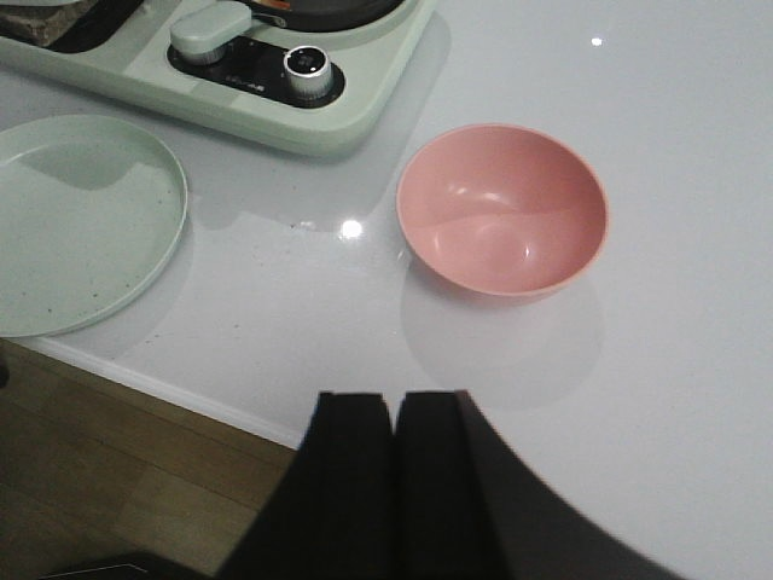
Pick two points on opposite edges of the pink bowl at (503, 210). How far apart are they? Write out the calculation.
True span ≈ 13.2 cm
Edges: (399, 187), (606, 233)
Apparent span = √((606 − 399)² + (233 − 187)²) = 212 px
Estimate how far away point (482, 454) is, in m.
0.088
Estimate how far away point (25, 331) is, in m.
0.381
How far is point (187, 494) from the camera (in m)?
1.090
